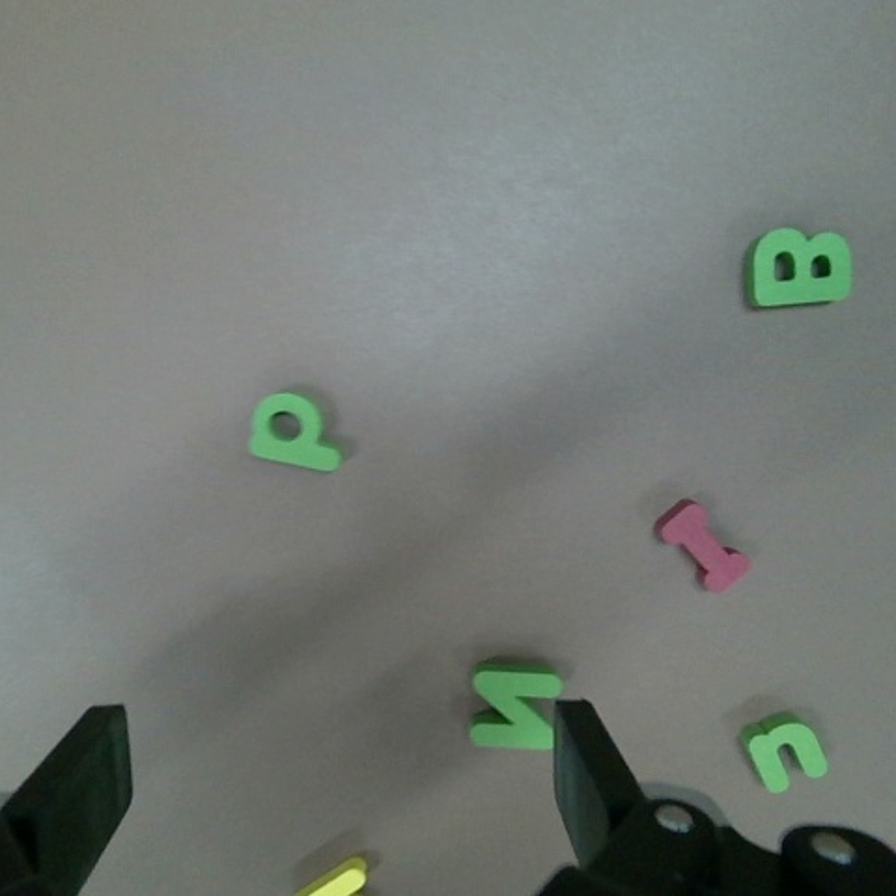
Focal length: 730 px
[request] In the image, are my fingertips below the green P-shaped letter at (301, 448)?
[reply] Yes.
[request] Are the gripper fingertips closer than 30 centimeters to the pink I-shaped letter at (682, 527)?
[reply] yes
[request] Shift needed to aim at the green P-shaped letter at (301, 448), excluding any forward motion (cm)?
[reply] Move 1.9 centimeters to the left and 5.0 centimeters up.
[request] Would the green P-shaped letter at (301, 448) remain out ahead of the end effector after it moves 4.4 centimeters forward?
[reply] yes
